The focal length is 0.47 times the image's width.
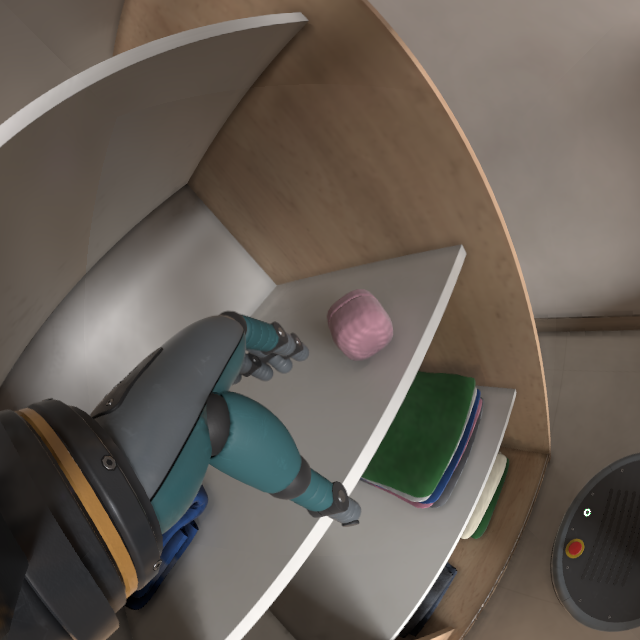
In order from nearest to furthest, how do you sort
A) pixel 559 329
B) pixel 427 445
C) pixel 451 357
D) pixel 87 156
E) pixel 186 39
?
pixel 186 39
pixel 87 156
pixel 427 445
pixel 451 357
pixel 559 329

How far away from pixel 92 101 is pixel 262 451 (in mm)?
256

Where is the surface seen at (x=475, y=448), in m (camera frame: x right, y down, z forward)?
(0.323, 0.267, 0.526)

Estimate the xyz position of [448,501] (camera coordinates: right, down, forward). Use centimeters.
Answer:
(25.3, 35.7, 47.9)

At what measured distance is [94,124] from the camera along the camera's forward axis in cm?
16.1

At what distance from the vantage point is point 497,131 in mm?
633

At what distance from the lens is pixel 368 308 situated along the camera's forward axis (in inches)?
12.65

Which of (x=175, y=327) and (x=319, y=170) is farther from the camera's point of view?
(x=175, y=327)

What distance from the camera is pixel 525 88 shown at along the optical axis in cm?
48.4

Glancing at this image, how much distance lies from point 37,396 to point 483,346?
3.081 feet

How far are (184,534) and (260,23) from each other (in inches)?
22.65

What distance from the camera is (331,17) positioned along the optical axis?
0.719ft

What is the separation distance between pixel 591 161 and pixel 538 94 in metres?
0.237

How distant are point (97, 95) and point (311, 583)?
33.27 inches

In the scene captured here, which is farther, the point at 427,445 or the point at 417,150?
the point at 427,445

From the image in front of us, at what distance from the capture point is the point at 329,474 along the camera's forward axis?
0.257 metres

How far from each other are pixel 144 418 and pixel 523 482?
1.004 m

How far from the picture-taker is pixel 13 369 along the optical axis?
39.5 centimetres

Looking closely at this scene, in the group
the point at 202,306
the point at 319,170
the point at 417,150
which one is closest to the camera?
the point at 417,150

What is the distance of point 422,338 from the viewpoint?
12.38 inches

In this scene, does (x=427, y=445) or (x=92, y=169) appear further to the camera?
(x=427, y=445)

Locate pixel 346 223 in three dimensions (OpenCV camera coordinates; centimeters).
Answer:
(4.5, -16.4, 49.2)

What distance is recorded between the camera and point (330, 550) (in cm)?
53.8
